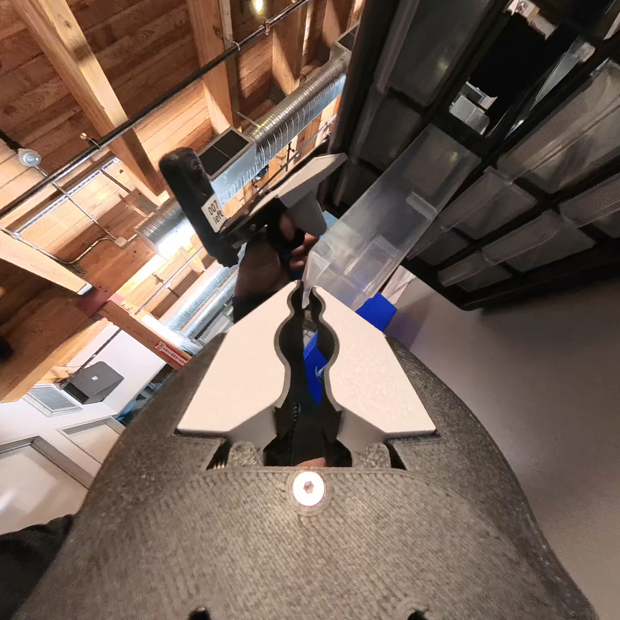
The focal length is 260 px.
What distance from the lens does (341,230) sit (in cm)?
14.5

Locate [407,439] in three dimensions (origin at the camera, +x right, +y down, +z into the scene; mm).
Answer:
(24, 32, 64)

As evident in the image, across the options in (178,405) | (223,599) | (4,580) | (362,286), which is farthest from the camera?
(4,580)

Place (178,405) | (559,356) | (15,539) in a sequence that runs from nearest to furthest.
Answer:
(178,405), (559,356), (15,539)

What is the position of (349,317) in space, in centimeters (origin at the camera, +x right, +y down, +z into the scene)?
(1.6, 0.3, 10.6)

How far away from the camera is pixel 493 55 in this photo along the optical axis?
0.198 m

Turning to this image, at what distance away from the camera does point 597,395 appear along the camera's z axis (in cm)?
13.4

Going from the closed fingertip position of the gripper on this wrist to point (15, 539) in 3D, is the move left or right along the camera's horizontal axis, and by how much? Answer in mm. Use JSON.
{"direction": "left", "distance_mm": 287}

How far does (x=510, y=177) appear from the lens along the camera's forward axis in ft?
0.529

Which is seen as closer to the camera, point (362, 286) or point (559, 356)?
point (362, 286)

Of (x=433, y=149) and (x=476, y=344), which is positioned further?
(x=476, y=344)

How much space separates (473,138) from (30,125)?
118.80 inches

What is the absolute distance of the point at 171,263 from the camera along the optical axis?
4318 mm

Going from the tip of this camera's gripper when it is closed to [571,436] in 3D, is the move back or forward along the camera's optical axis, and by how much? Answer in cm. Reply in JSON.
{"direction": "back", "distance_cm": 2.1}

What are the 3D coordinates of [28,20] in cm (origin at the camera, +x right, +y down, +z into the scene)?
(-165.4, -170.1, 152.9)

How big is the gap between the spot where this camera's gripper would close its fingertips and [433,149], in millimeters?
123

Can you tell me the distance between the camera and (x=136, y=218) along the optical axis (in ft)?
10.132

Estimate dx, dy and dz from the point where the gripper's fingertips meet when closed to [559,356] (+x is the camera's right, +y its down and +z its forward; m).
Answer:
(0.160, 0.045, 0.012)

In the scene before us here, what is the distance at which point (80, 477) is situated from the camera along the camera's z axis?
8.068 feet

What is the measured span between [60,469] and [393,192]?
364.1 cm

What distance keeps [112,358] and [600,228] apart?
16.371 ft

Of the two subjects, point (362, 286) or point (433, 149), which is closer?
point (362, 286)

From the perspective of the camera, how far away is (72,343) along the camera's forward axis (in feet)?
9.347

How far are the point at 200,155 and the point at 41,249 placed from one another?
5.829 feet

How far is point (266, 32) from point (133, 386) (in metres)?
4.619

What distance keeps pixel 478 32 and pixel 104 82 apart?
262.5 centimetres

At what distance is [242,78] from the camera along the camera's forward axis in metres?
3.269
